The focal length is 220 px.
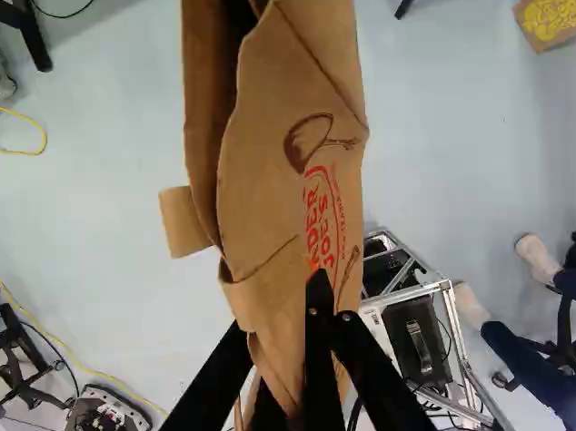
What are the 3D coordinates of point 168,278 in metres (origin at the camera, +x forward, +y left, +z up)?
(1.244, 0.677, -0.359)

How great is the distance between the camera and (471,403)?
21.69 inches

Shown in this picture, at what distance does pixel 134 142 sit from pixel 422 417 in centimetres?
136.3

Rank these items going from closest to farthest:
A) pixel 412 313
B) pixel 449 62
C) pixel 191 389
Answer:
pixel 191 389 → pixel 412 313 → pixel 449 62

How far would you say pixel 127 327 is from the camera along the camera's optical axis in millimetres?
1359

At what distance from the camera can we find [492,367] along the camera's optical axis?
1095mm

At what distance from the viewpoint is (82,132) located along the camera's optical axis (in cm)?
111.9

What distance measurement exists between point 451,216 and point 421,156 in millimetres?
314

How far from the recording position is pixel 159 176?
1118 mm

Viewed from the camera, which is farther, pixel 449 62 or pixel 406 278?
pixel 449 62

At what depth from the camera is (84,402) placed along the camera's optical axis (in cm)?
140.9

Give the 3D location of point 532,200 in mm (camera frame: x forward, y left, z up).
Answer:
(909, -1097, 70)

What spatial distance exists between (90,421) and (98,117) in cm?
190.6

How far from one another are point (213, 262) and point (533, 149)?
1588 millimetres

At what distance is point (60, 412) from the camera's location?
5.248ft

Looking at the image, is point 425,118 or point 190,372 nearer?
point 425,118

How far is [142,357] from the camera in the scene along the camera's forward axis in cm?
140.0

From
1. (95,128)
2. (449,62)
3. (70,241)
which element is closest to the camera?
(449,62)

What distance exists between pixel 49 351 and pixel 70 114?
64.73 inches

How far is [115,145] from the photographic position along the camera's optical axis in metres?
1.11

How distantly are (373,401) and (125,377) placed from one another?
6.794 ft

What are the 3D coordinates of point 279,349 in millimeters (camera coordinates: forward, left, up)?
(102, 4, -65)
